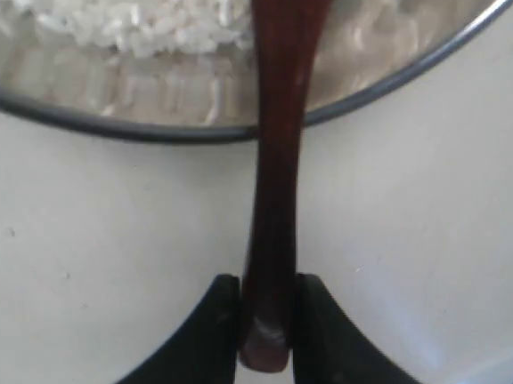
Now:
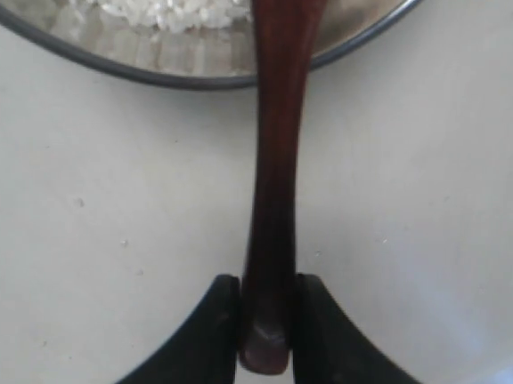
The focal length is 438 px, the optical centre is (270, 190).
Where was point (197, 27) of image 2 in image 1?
[170, 51]
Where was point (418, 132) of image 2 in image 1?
[405, 161]
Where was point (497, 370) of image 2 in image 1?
[449, 382]
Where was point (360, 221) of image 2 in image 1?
[334, 250]
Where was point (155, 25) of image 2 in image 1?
[113, 46]
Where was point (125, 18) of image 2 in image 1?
[70, 35]
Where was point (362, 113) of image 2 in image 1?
[350, 140]
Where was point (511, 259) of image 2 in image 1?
[478, 283]
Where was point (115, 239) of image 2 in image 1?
[54, 271]
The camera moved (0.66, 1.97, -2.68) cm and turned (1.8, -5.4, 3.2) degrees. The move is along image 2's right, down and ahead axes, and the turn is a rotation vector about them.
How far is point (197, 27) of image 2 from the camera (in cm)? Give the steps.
Same point in image 1: (170, 51)
Lens distortion: small
With the camera's turn undone = (170, 51) rotated by (-1.8, 5.4, -3.2) degrees = (206, 73)
Disparity in y = 73 - 27 = 46 px
Pixels from centre = 73 - 190 = -117 px
Depth = (focal length * move down - pixels from centre * move ahead) / disparity = (438 * 1.97 - (-117) * (-2.68)) / 46 = (862.86 - 313.56) / 46 = 549.3 / 46 = 11.9 cm
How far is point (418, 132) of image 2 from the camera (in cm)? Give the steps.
Same point in image 1: (405, 161)
Lens distortion: small
With the camera's turn undone = (405, 161) rotated by (-1.8, 5.4, -3.2) degrees = (450, 165)
Disparity in y = 165 - 132 = 33 px
Pixels from centre = 165 - 190 = -25 px
Depth = (focal length * move down - pixels from centre * move ahead) / disparity = (438 * 1.97 - (-25) * (-2.68)) / 33 = (862.86 - 67) / 33 = 795.86 / 33 = 24.1 cm
